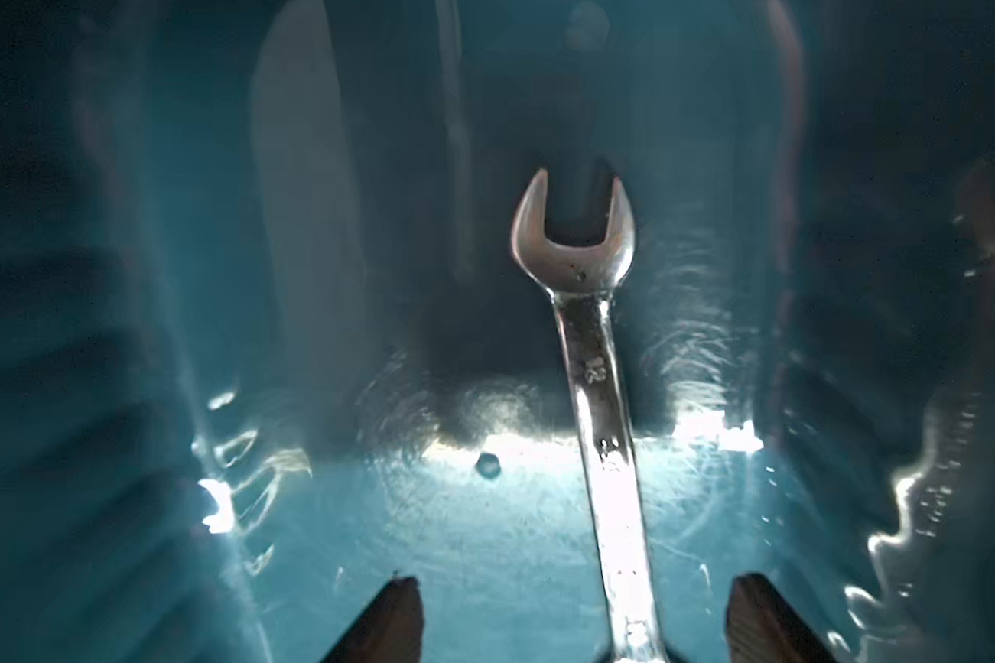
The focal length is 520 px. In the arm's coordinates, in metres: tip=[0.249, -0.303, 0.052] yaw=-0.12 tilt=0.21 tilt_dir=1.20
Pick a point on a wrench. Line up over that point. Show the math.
Wrench: pixel (599, 426)
Going straight down, the gripper lands at: (568, 491)
Offset right in the picture ≈ 0.008 m
Offset up in the picture ≈ 0.017 m
Picture right, in the arm's axes = (cos(yaw), sin(yaw)) = (cos(-0.12), sin(-0.12)) = (0.993, -0.120)
Picture up, in the arm's axes = (-sin(yaw), cos(yaw)) = (0.120, 0.993)
Move = offset right × picture right + offset up × picture up = 0.008 × (0.993, -0.120) + 0.017 × (0.120, 0.993) = (0.010, 0.016) m
Target = tip + move = (0.249, -0.303) + (0.010, 0.016) = (0.259, -0.287) m
Length of the move = √(0.010² + 0.016²) = 0.019 m
Lined up already (within 0.02 m)? 0.019 < 0.02, so yes
